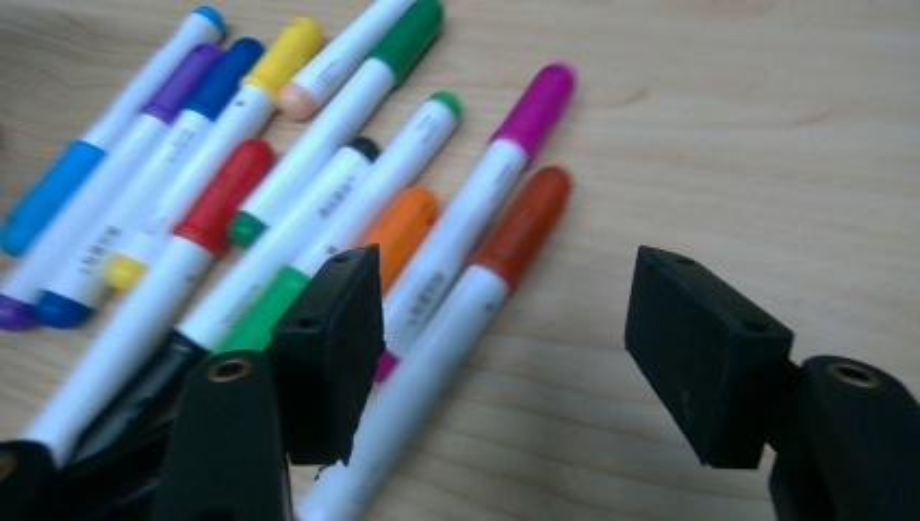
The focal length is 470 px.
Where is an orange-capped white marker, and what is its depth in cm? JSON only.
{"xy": [346, 485], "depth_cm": 11.9}
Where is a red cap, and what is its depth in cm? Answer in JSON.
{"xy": [202, 224], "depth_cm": 15.9}
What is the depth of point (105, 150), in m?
0.182
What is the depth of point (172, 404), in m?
0.137
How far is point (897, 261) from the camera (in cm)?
14.7
